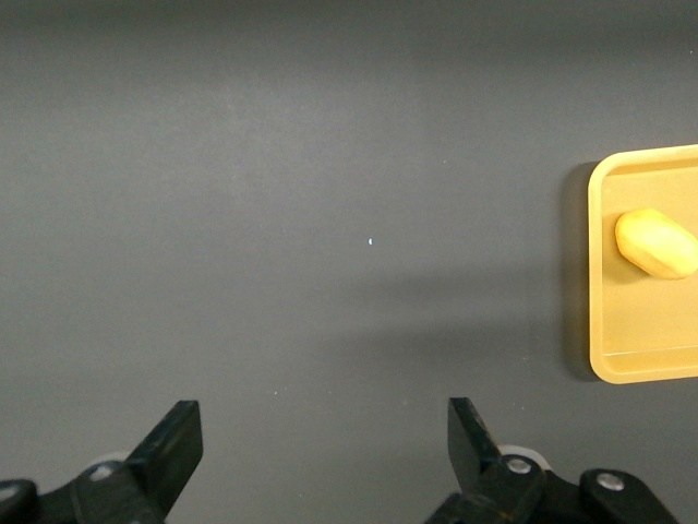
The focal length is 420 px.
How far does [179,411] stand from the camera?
0.140m

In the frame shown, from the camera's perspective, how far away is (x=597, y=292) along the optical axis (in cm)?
46.9

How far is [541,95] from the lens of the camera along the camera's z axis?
0.462 m

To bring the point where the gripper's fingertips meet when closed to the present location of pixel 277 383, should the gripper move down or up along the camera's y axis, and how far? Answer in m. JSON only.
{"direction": "down", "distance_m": 0.080}

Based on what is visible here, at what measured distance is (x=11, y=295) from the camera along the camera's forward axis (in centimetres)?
49.7

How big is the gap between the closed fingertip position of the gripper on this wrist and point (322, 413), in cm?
37.6

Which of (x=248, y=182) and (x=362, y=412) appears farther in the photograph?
(x=362, y=412)

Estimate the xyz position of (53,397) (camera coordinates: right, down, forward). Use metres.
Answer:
(-0.369, 0.162, 0.517)

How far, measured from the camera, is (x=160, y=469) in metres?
0.119

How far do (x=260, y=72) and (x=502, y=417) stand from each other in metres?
0.495

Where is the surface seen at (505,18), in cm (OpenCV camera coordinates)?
(16.4, -26.7, 45.0)

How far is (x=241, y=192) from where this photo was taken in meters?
0.478

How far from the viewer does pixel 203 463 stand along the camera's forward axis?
532 mm

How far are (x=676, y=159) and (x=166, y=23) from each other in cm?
56.8

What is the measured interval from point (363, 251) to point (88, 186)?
32.2cm

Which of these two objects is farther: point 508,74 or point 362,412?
point 362,412

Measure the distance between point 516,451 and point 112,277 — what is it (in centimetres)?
52.9

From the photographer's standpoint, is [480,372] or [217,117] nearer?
[217,117]

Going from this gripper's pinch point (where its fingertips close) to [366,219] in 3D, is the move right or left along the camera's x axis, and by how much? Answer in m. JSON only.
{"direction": "right", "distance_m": 0.027}

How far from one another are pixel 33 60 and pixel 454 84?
0.459m

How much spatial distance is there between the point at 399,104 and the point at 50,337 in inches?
19.47

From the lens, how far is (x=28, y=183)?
47.7 cm

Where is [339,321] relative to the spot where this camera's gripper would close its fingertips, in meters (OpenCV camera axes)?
(-0.005, 0.003, 0.338)

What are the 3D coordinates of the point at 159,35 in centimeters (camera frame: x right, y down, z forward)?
(-20.8, -25.0, 45.2)

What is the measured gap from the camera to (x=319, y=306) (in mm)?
499
